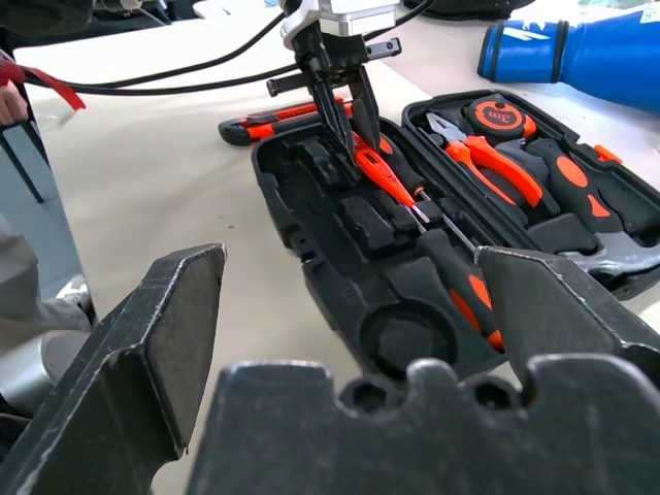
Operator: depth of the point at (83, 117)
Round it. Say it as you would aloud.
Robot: forty centimetres
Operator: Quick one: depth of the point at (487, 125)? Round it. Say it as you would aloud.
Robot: thirty-eight centimetres
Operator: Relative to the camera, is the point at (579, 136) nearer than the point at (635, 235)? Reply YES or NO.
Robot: NO
